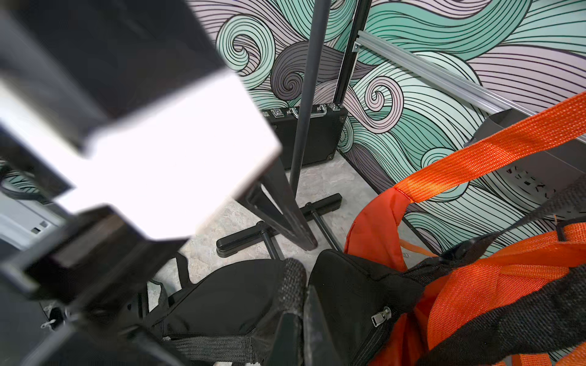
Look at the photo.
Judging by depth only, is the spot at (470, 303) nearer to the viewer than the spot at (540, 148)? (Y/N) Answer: N.
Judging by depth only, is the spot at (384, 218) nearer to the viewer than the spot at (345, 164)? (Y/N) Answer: Y.
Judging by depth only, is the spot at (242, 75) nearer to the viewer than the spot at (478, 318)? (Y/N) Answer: N.
